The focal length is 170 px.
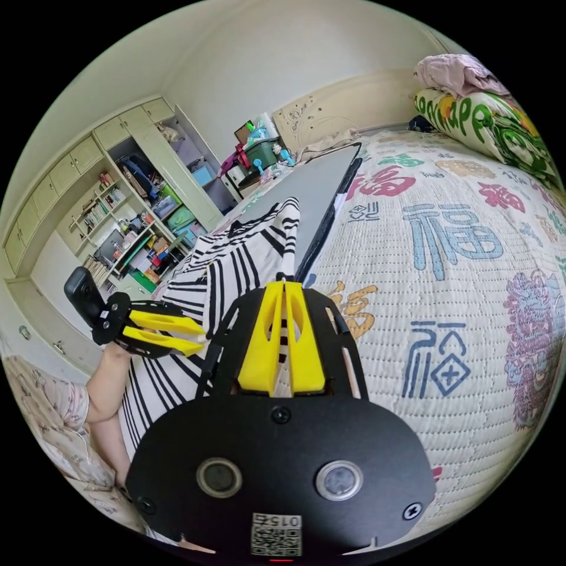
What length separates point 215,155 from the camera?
261.6 centimetres

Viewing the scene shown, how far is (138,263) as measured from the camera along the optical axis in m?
2.517

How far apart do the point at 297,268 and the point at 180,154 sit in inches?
164.50

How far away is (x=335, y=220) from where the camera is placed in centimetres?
36.8

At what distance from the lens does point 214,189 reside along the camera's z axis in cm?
325.9

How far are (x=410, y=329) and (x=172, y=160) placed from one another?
4043 mm

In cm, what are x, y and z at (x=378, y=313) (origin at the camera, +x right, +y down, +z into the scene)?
(12.6, 3.4, 19.0)

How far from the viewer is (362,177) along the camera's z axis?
0.486 metres

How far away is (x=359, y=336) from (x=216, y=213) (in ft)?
12.425

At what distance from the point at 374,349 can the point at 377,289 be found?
0.281ft

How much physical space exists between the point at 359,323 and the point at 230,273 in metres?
0.335

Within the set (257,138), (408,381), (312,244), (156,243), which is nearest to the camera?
(408,381)

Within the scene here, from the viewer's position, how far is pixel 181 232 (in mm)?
2890

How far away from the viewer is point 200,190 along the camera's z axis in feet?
9.396

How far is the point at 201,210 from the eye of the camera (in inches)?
117.54

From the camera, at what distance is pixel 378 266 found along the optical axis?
23.2 centimetres

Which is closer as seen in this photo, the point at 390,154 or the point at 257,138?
the point at 390,154

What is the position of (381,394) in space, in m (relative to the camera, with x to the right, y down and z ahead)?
(0.108, 0.114, 0.136)

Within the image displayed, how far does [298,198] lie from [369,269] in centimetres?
46.9

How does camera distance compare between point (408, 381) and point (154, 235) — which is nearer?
point (408, 381)

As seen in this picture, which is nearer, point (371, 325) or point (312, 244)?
point (371, 325)

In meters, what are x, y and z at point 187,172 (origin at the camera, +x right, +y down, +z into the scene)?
(-1.885, -2.324, 2.579)

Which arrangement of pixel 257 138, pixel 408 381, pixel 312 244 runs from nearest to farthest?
pixel 408 381
pixel 312 244
pixel 257 138
